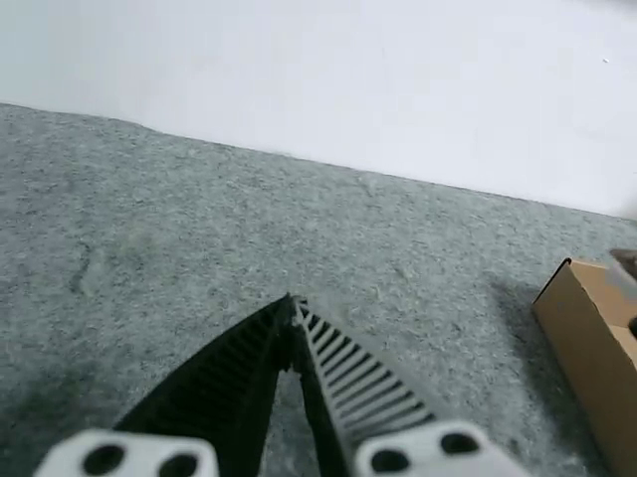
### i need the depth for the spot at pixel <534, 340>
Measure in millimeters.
approximately 308 millimeters

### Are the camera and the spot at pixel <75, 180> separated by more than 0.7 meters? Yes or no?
no

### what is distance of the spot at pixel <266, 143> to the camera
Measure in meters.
approximately 0.439 meters

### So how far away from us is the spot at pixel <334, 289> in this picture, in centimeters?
approximately 30.3 centimeters

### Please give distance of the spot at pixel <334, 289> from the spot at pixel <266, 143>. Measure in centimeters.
approximately 19.7 centimeters

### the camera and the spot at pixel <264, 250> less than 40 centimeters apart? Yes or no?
yes

